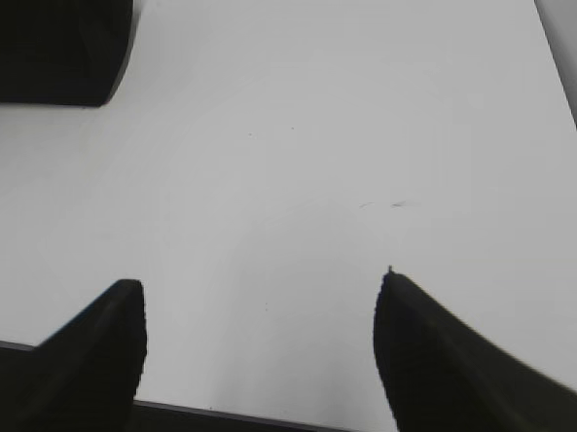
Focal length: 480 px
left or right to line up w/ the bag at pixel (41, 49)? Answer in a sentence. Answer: To line up with the bag at pixel (41, 49), the gripper must shift left.
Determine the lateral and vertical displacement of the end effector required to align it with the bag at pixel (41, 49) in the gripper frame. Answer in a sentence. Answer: Aligning the claw with the bag at pixel (41, 49) in the gripper's own frame takes 18.1cm left and 3.3cm up.
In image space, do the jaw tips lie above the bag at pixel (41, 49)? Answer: No.
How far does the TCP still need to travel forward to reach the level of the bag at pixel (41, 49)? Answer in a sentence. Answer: Along the gripper's pointing direction, the bag at pixel (41, 49) lies ahead of the fingertips by 33.4cm.
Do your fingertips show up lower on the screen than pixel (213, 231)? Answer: Yes.
